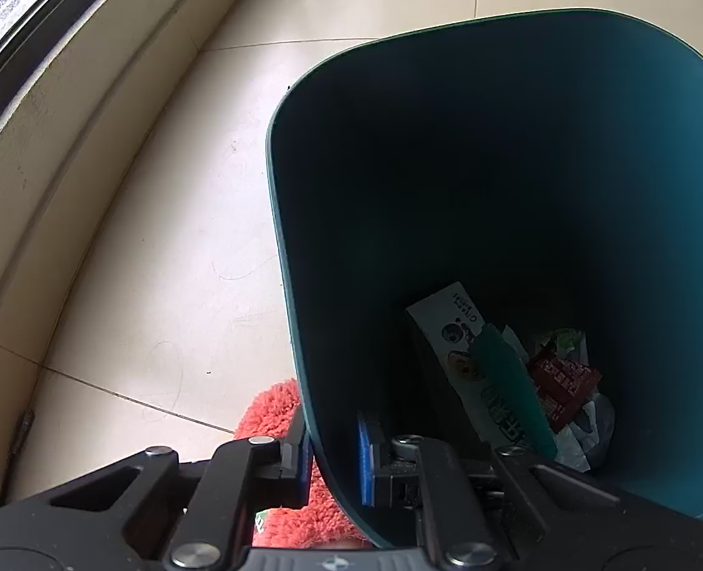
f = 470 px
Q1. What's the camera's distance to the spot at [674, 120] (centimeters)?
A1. 19.7 cm.

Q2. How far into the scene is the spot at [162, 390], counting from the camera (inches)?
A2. 18.1 in.

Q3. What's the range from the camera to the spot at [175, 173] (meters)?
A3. 0.592 m.

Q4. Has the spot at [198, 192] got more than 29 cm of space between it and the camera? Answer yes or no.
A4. Yes.

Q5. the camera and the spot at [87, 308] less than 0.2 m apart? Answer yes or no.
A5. No.

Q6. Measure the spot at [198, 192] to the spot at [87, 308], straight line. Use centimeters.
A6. 20.4 cm.

